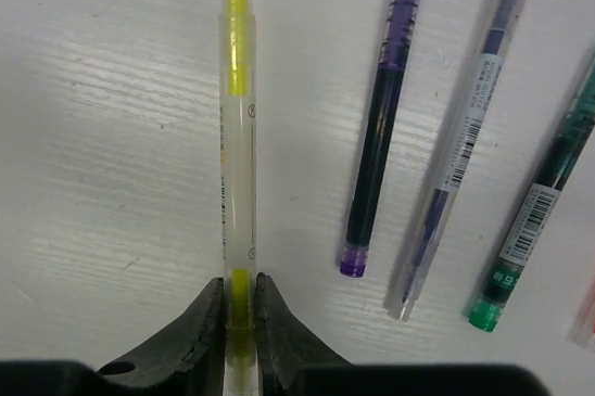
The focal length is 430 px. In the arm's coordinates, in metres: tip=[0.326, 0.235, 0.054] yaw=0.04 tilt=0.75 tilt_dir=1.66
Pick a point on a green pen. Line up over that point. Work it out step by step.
Green pen: at (579, 120)
Going straight down, the gripper lands at: (242, 287)
Gap right in the image: about 0.118 m
Gap up in the image: about 0.056 m
Image right, in the arm's axes = (cos(yaw), sin(yaw)) = (cos(0.04), sin(0.04)) = (0.999, 0.040)
Image up, in the arm's axes = (-sin(yaw), cos(yaw)) = (-0.040, 0.999)
Move = gap right * image right + gap up * image up = 0.118 * (0.999, 0.040) + 0.056 * (-0.040, 0.999) = (0.116, 0.061) m
Goal = tip + move = (0.326, 0.235) + (0.116, 0.061) = (0.442, 0.296) m
Length of the move = sqrt(0.116^2 + 0.061^2) = 0.131 m
Lined up before moving (within 0.02 m)? 0.131 >= 0.02, so no
